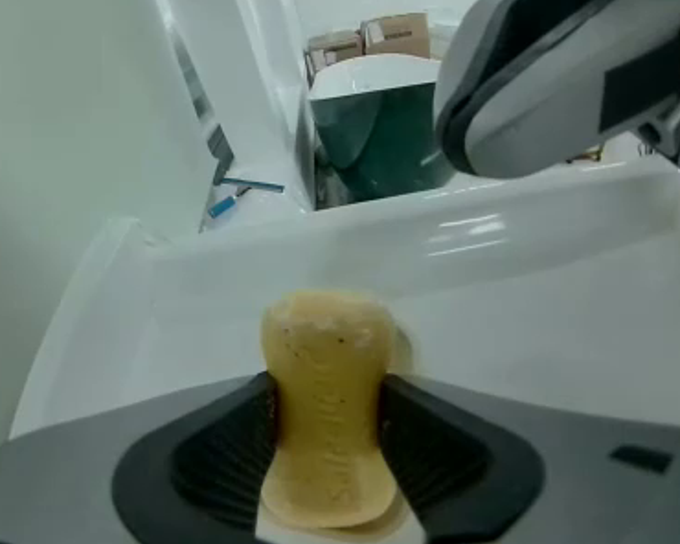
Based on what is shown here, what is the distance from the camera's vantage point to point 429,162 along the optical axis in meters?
0.973

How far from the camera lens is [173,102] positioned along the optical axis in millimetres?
633

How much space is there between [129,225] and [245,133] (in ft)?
3.014

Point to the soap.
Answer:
(329, 396)

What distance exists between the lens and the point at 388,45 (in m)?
1.901

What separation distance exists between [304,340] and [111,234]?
6.85 inches

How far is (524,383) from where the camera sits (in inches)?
4.89

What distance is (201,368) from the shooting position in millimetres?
152

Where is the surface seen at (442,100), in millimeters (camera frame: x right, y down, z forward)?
(34, -56, 78)

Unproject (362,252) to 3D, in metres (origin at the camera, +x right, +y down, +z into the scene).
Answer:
(0.014, -0.012, 0.172)

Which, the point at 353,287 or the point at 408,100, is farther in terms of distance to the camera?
the point at 408,100

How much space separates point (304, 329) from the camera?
9.5 centimetres

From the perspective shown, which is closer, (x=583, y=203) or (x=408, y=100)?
(x=583, y=203)

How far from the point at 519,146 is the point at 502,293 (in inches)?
4.15

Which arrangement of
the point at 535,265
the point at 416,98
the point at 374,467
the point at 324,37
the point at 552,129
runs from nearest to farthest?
the point at 552,129
the point at 374,467
the point at 535,265
the point at 416,98
the point at 324,37

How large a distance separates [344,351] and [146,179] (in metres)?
0.637

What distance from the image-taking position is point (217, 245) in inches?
7.19

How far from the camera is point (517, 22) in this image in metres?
0.065
